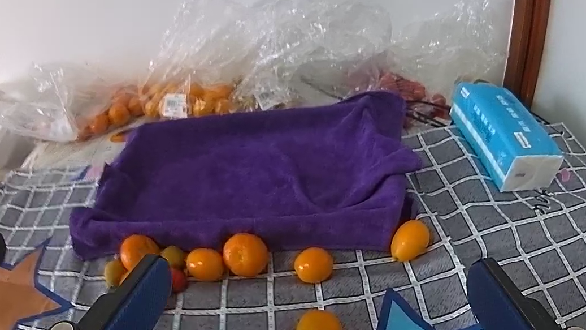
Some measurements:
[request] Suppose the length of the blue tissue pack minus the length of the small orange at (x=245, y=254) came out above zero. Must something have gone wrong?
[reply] no
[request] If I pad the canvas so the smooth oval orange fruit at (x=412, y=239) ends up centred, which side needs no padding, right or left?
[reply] left
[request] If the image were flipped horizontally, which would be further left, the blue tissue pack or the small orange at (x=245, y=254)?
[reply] the blue tissue pack
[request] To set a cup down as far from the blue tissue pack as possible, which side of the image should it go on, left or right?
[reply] left
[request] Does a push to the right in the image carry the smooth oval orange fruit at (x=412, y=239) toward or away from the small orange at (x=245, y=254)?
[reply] away from
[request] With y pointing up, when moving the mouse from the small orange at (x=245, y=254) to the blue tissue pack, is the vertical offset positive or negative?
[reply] positive
